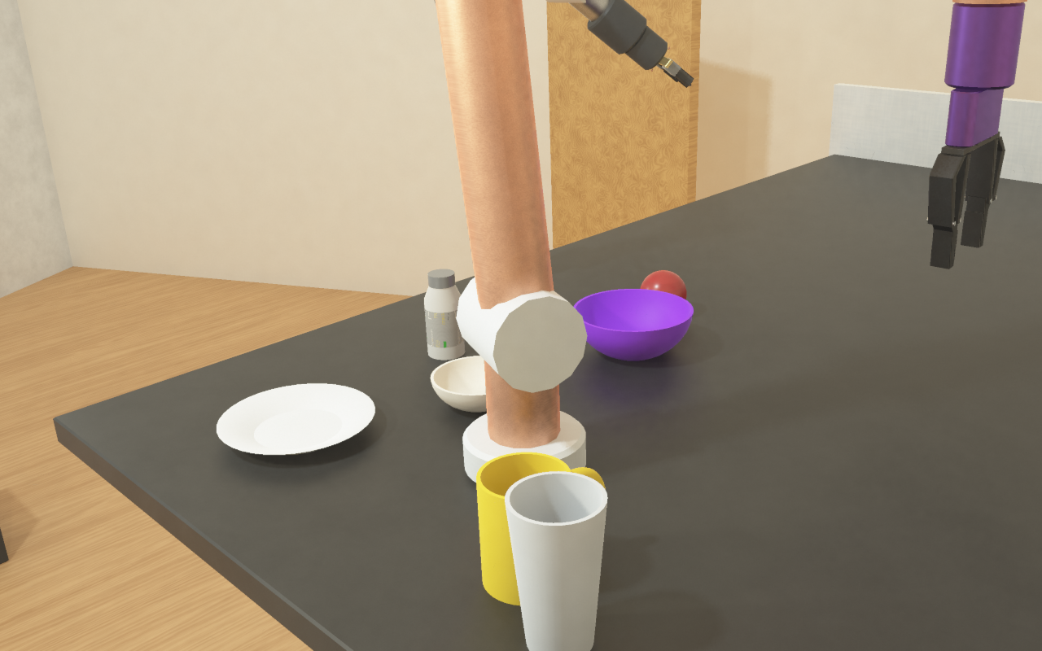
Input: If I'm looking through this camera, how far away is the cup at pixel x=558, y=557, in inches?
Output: 24.9 inches
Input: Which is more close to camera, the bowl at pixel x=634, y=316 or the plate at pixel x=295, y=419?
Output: the plate
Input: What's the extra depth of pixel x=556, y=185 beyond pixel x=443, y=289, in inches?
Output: 76.1 inches
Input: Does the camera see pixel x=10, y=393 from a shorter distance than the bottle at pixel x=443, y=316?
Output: no
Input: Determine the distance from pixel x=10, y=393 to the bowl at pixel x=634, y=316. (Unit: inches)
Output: 99.3 inches
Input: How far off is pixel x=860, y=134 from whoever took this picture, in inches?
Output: 77.7 inches
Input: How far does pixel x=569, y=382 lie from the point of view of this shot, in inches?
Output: 42.3 inches
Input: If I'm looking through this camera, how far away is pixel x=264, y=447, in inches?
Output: 37.6 inches
